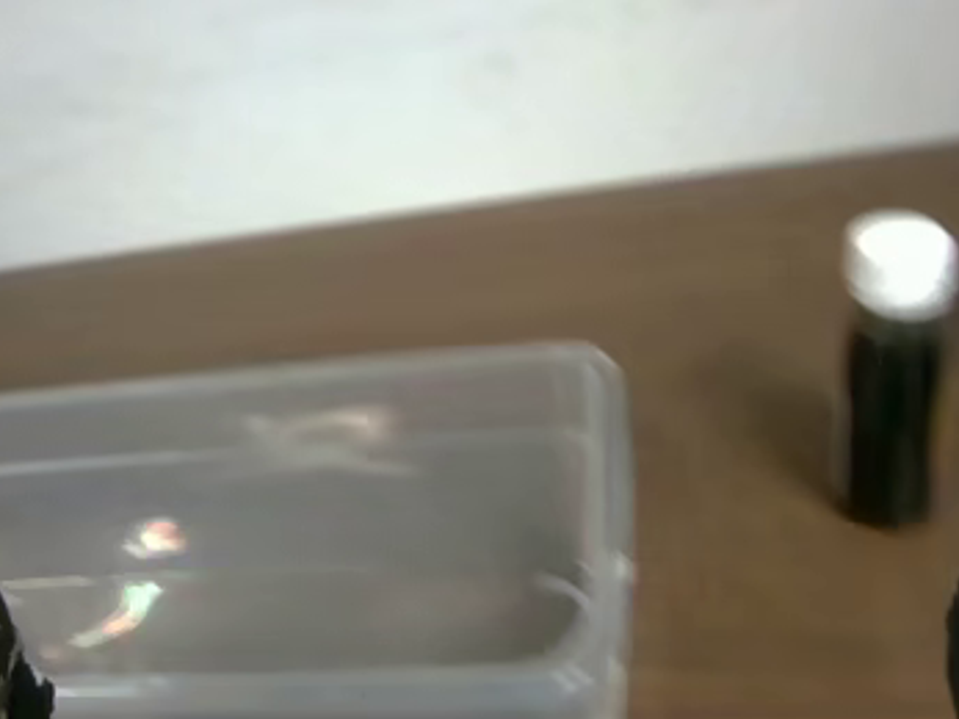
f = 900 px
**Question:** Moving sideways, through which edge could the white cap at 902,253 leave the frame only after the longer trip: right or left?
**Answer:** left

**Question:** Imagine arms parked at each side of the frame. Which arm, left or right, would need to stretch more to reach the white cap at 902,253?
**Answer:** left

